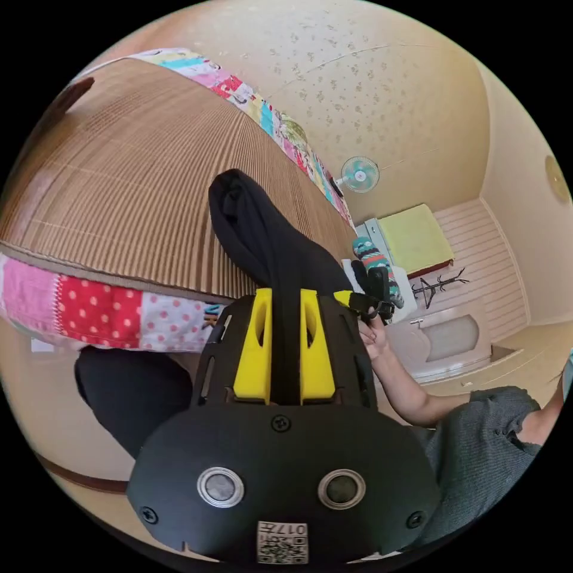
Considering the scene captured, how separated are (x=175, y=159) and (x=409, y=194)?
268.7cm

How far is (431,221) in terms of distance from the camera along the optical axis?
5.816 ft

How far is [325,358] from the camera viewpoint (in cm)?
7.4

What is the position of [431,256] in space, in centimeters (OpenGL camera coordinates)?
(194.1, 48.2, -176.9)

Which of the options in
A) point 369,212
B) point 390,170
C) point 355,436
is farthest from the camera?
point 369,212

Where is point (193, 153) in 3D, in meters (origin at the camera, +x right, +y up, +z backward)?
(-0.199, 0.290, -0.246)

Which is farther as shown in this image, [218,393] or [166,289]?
[166,289]

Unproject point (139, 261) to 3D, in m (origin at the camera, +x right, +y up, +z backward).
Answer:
(-0.175, 0.035, -0.150)

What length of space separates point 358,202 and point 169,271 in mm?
2366

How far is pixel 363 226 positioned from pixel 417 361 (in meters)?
2.185

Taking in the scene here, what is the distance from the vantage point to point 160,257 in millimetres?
173

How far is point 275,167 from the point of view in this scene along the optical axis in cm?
54.1

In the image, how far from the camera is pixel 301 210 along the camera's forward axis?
23.92 inches

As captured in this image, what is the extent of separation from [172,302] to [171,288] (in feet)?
0.058

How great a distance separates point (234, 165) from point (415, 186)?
2.492 m

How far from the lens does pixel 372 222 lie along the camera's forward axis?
2153 mm

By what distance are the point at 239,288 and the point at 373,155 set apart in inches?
79.64

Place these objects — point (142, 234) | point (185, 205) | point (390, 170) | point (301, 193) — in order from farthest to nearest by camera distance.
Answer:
point (390, 170) > point (301, 193) > point (185, 205) > point (142, 234)

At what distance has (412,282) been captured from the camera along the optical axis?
2071mm

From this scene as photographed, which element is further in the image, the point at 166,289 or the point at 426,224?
the point at 426,224

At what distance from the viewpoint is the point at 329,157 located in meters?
1.350

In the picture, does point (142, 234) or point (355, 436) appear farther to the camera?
point (142, 234)

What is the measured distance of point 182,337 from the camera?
0.193 meters
